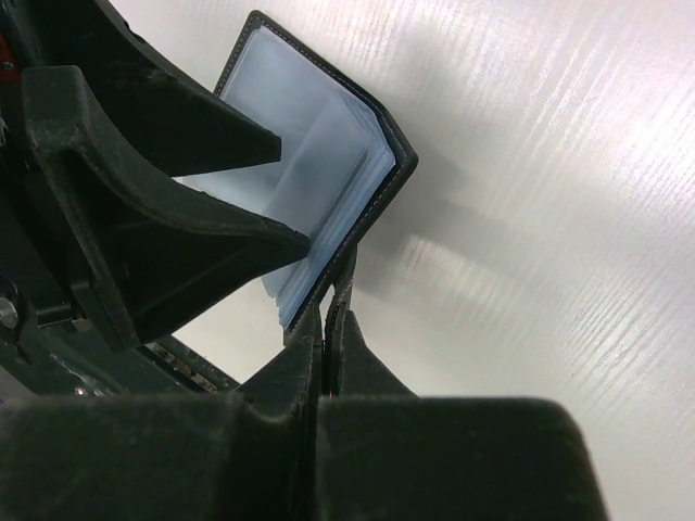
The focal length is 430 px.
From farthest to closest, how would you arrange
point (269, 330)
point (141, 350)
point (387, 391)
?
1. point (141, 350)
2. point (269, 330)
3. point (387, 391)

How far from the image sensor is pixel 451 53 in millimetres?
190

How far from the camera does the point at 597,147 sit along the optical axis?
0.177 metres

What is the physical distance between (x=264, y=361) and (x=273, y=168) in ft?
0.416

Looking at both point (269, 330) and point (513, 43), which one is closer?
point (513, 43)

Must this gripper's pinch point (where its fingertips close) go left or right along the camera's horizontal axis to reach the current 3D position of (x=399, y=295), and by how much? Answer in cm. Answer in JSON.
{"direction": "right", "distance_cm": 3.2}

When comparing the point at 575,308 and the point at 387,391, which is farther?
the point at 575,308

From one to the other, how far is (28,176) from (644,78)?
0.701 feet

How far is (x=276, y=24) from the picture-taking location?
217 mm

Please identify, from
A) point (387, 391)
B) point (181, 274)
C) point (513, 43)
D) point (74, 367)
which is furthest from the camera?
point (74, 367)

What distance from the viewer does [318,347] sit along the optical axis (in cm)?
10.5

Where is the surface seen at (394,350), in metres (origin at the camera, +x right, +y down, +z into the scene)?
(0.025, 0.049, 0.238)

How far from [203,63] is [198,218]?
0.535 feet

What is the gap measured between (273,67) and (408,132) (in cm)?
7.8

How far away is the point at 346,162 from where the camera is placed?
6.87 inches

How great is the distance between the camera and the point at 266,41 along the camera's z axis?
0.707 ft

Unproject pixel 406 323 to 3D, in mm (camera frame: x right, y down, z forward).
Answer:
(30, 33, 231)

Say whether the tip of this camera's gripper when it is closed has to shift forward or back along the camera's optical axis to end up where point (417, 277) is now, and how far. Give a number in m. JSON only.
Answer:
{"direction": "forward", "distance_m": 0.073}

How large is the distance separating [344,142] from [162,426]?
0.161m

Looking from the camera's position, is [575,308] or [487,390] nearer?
[575,308]

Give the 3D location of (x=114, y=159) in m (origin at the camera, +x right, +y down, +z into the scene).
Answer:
(-0.051, -0.022, 0.091)

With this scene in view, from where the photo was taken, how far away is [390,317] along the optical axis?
23.4 centimetres

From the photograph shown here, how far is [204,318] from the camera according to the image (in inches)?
11.46

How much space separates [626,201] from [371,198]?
0.109m

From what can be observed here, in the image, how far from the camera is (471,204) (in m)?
0.202

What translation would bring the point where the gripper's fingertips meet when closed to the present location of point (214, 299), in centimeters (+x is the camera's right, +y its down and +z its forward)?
(-4.7, -0.6, 1.7)

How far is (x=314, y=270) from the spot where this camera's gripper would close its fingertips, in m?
0.033
